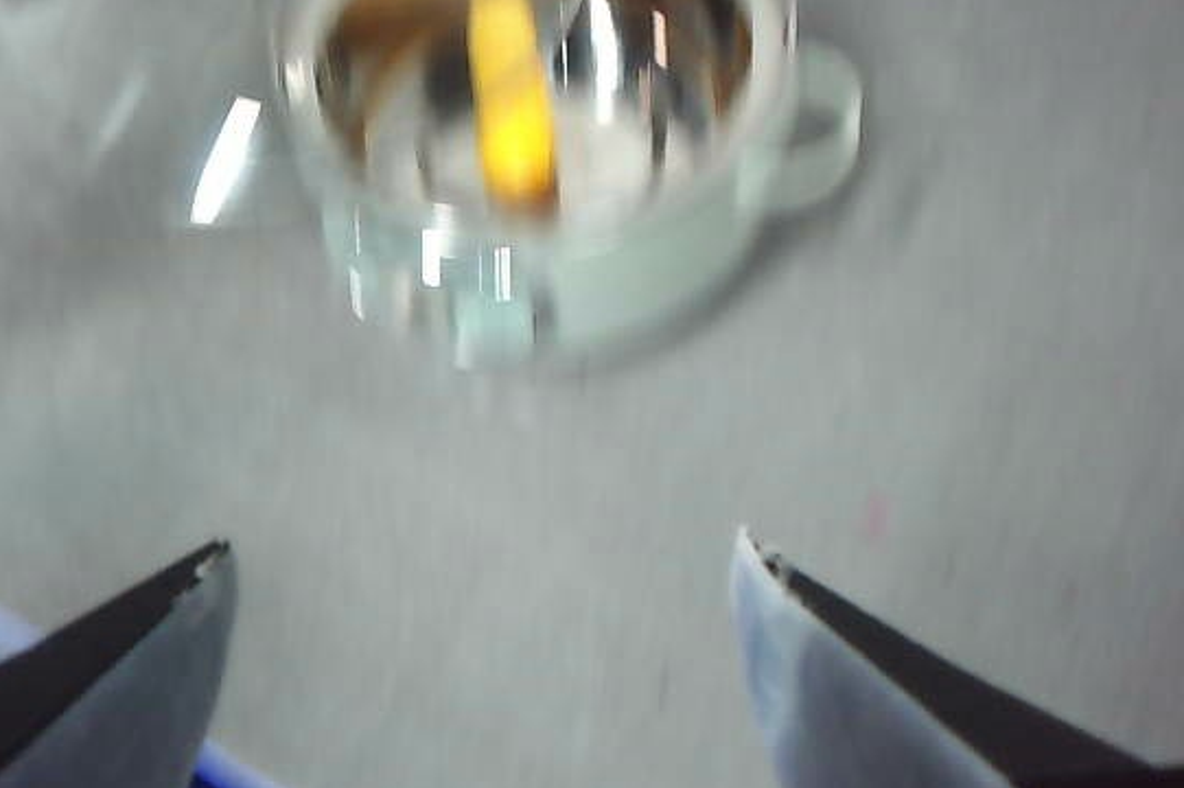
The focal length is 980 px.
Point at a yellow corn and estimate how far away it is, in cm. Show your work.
Position in the image: (511, 84)
Endpoints: (473, 96), (550, 90)
Span in pixels = √((550 − 473)² + (96 − 90)²) = 77 px
Actual span ≈ 3.9 cm
Depth = focal length × actual span ÷ span in pixels = 980 × 3.9 ÷ 77 = 49.6 cm
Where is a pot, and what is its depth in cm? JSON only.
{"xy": [605, 257], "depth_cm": 41.7}
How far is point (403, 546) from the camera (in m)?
0.491
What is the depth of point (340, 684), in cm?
46.6
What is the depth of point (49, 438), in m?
0.534
